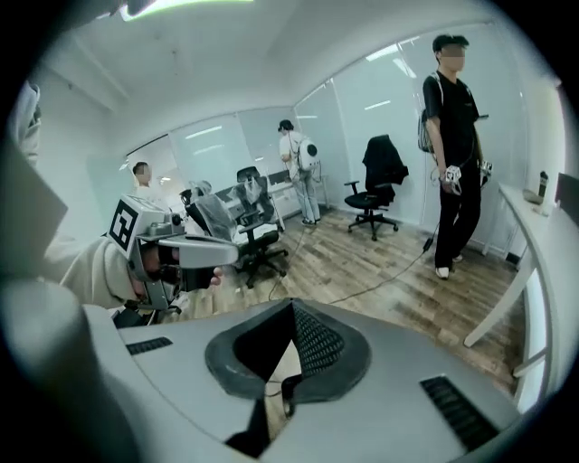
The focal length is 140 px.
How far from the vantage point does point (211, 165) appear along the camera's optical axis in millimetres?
2064

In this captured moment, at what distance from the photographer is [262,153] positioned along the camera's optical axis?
2390mm

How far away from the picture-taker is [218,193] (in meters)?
2.266

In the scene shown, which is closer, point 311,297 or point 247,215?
point 311,297

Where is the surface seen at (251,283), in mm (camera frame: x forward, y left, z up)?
(1406, 450, -537)

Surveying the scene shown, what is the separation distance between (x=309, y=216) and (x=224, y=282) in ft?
5.411

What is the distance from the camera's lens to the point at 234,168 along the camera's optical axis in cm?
226.8

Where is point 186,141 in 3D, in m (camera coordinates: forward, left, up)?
(1.733, 1.810, 1.588)

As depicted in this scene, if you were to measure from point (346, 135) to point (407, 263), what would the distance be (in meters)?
1.975

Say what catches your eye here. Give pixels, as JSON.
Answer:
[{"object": "person", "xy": [456, 146]}]

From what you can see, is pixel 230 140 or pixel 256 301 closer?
pixel 256 301

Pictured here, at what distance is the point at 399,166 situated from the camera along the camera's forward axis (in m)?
1.237

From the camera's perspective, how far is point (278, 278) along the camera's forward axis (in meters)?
1.421

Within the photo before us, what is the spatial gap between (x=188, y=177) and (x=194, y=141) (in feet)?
2.117

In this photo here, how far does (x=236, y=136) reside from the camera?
2076 millimetres

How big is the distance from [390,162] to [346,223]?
1.085 metres

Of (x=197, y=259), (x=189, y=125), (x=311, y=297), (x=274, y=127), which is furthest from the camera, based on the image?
(x=274, y=127)

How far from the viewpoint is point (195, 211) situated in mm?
1061
